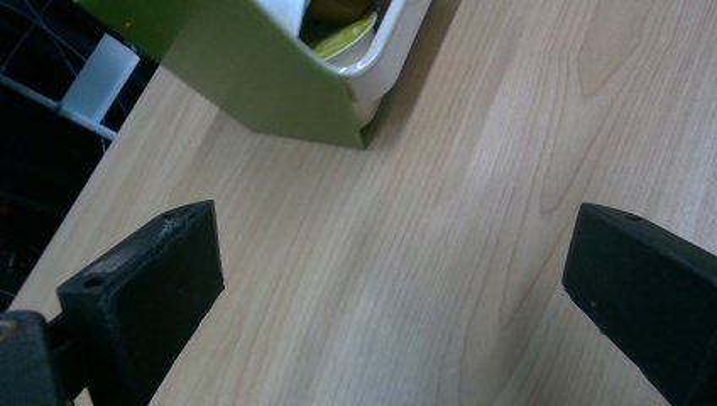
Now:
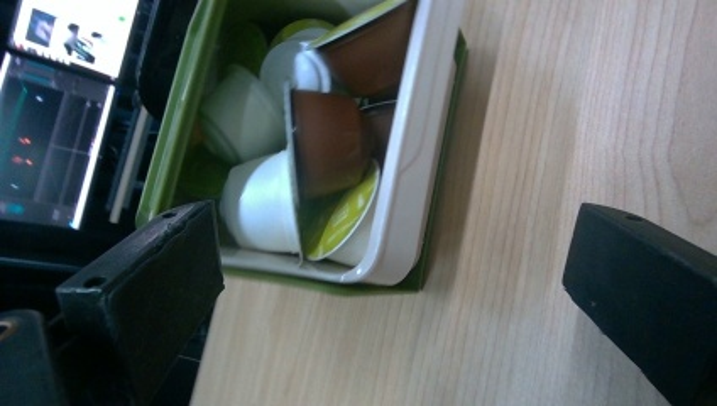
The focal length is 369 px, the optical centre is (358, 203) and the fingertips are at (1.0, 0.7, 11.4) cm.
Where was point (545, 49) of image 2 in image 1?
out of view
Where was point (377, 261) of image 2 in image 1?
[376, 62]
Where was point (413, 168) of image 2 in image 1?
[414, 8]
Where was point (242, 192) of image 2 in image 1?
out of view
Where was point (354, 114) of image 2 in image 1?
out of view
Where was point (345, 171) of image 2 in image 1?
[348, 4]
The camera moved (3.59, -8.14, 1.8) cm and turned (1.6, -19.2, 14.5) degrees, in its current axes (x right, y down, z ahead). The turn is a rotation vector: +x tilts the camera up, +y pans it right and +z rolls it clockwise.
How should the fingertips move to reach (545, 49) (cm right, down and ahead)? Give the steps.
Same point in image 1: out of view, so can't triangulate
Depth ≈ 16.5 cm
Right of the camera = (x − centre x) × depth / focal length = (545 − 358) × 16.5 / 369 = 8.4 cm
Down from the camera = (y − centre y) × depth / focal length = (49 − 203) × 16.5 / 369 = -6.9 cm
Offset = (right, down, depth) − fingertips = (8.4, -6.9, 16.5) − (1.0, 0.7, 11.4) = (7.4, -7.6, 5.1) cm
Between the fingers? no
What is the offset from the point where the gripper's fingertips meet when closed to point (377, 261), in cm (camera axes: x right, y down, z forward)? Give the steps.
Same point in image 1: (376, 62)
Lens distortion: small
Without the rotation = (376, 62) rotated by (-1.6, 19.2, -14.5) degrees = (467, 50)
Shift in y = 50 − 261 = -211 px
Pixels from centre = 50 − 203 = -153 px
Depth = (focal length × move down − pixels from centre × move ahead) / shift = (369 × (-8.14) − (-153) × 1.8) / (-211) = (-3003.66 − (-275.4)) / (-211) = -2728.26 / (-211) = 12.9 cm
Right of the camera = (x − centre x) × depth / focal length = (377 − 358) × 12.9 / 369 = 0.7 cm
Down from the camera = (y − centre y) × depth / focal length = (261 − 203) × 12.9 / 369 = 2.0 cm
Offset = (right, down, depth) − fingertips = (0.7, 2.0, 12.9) − (1.0, 0.7, 11.4) = (-0.3, 1.3, 1.5) cm
Between the fingers? maybe
